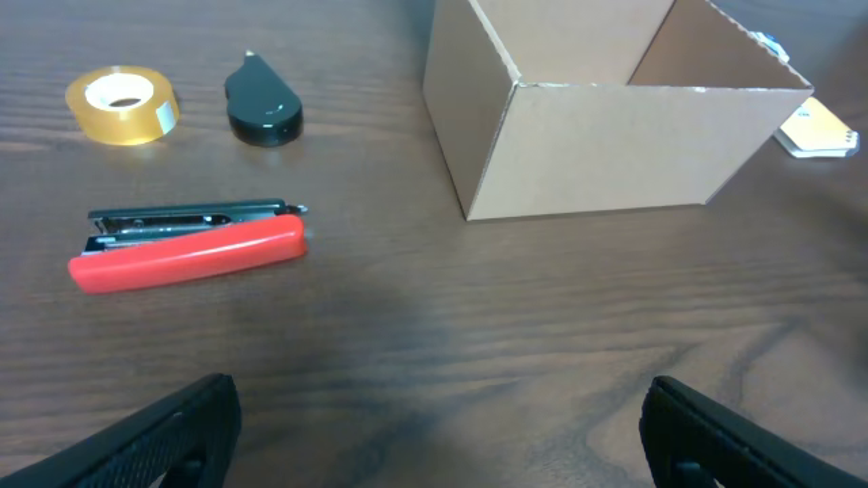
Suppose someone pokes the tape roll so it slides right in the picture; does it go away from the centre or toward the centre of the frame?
toward the centre
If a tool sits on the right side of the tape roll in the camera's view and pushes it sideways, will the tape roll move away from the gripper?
yes
